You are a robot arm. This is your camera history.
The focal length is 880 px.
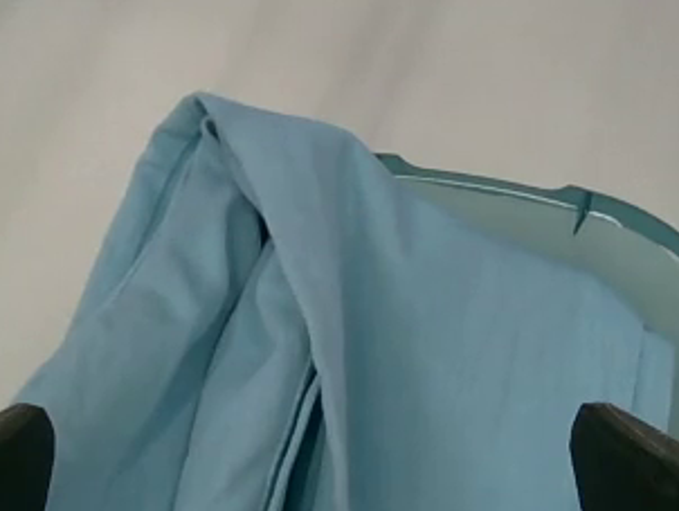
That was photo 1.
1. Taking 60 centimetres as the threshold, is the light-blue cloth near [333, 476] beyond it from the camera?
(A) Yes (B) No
B
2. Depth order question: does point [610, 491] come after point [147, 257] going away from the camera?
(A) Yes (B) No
B
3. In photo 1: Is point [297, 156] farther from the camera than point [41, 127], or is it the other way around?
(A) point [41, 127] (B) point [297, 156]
A
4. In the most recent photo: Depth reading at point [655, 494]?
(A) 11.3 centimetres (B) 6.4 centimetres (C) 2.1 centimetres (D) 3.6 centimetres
A
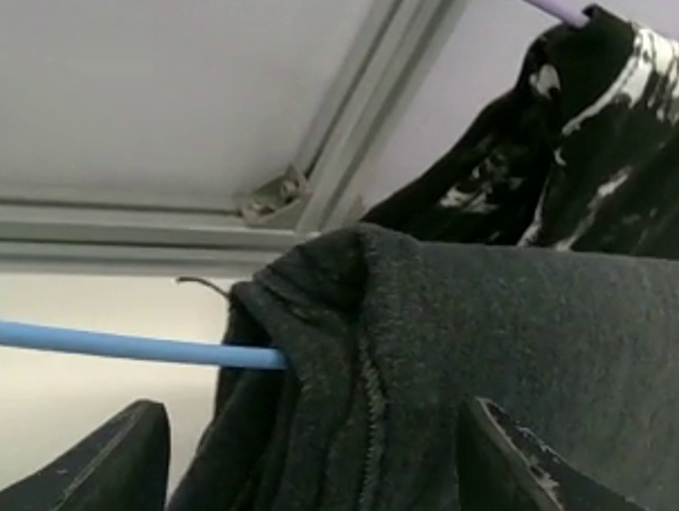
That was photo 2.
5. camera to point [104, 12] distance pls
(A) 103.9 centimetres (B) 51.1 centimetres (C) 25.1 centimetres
B
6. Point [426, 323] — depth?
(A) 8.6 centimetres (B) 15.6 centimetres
B
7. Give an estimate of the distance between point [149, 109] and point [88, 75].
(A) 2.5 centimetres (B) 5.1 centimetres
B
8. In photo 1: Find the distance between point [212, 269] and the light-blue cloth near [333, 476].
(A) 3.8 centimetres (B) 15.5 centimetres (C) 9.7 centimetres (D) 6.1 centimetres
C
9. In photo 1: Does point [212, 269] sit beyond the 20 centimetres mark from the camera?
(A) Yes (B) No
A
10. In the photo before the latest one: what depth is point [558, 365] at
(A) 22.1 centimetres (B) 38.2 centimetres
B
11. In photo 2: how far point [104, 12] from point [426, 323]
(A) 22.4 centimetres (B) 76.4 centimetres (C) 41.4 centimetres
C
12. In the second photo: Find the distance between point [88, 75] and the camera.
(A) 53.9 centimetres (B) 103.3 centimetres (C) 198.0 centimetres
A
